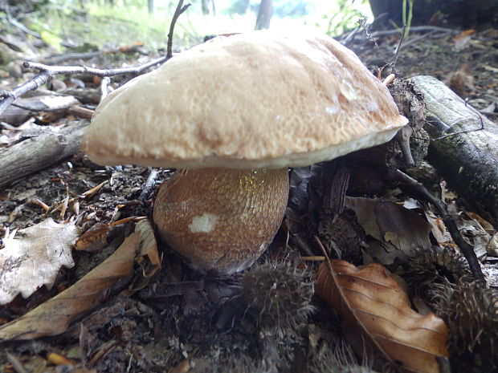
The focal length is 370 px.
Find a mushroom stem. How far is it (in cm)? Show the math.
Location: (221, 215)
Edge pixels: (158, 228), (285, 202)
Size in the image = √((285 - 158)² + (228 - 202)²) = 130 px
Physical size ≈ 5.5 cm
Depth = focal length × physical size / size in the image = 370 × 5.5 / 130 = 15.7 cm
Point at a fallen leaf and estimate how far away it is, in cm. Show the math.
Location: (390, 228)
Edge pixels: (345, 199), (427, 249)
Size in the image = √((427 - 345)² + (249 - 199)²) = 96 px
Physical size ≈ 4.7 cm
Depth = focal length × physical size / size in the image = 370 × 4.7 / 96 = 18.1 cm
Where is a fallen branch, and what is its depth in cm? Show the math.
Location: (462, 147)
Edge pixels: (430, 76), (497, 227)
Size in the image = √((497 - 430)² + (227 - 76)²) = 165 px
Physical size ≈ 8.4 cm
Depth = focal length × physical size / size in the image = 370 × 8.4 / 165 = 18.8 cm
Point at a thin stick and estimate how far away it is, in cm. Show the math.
Location: (446, 221)
Edge pixels: (397, 169), (485, 283)
Size in the image = √((485 - 397)² + (283 - 169)²) = 144 px
Physical size ≈ 6.5 cm
Depth = focal length × physical size / size in the image = 370 × 6.5 / 144 = 16.7 cm
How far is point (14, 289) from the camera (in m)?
0.15
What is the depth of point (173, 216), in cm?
16.2
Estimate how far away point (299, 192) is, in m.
0.20
